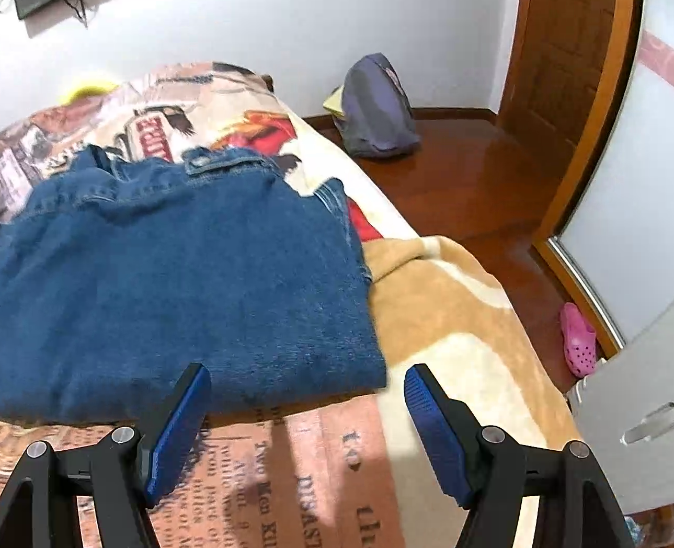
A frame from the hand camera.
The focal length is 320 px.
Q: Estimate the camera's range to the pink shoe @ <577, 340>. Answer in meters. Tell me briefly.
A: The pink shoe @ <577, 340> lies at roughly 0.704 m from the camera.
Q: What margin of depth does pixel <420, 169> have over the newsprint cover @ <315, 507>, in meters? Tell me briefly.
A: From the viewpoint, pixel <420, 169> is farther than the newsprint cover @ <315, 507> by approximately 1.100 m.
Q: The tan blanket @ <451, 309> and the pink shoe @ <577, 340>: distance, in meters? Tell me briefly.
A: The distance separating the tan blanket @ <451, 309> and the pink shoe @ <577, 340> is roughly 0.792 m.
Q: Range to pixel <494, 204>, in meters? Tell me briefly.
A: From where the picture was taken, pixel <494, 204> is about 1.133 m away.
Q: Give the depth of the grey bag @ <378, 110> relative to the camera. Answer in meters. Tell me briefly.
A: The grey bag @ <378, 110> has a depth from the camera of 1.179 m.
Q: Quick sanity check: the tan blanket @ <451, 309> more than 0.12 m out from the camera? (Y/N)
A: Y.
